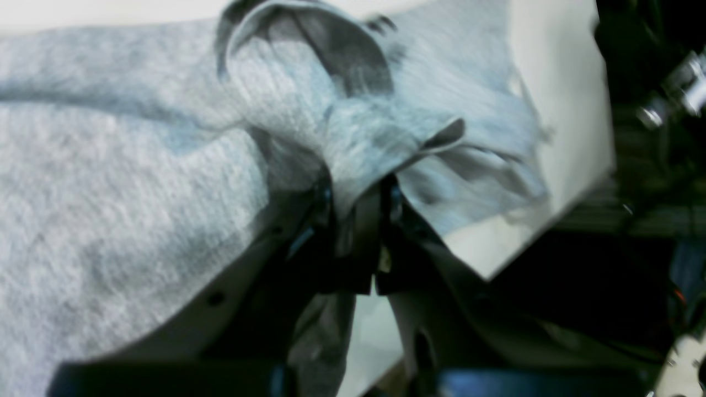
I'm checking: the spot at pixel <209, 374> further than 20 millimeters from the camera?
Yes

